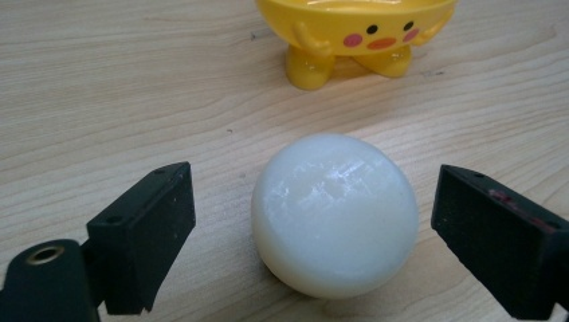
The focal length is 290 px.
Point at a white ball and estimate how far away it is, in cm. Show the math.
Location: (336, 215)
Edge pixels: (251, 216), (418, 216)
Size in pixels = 418 − 251 = 167 px
True size ≈ 6.4 cm
Distance from the camera = focal length × true size / size in pixels = 290 × 6.4 / 167 = 11.1 cm
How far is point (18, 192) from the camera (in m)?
0.139
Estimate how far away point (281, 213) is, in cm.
10.5
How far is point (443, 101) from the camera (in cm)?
19.4
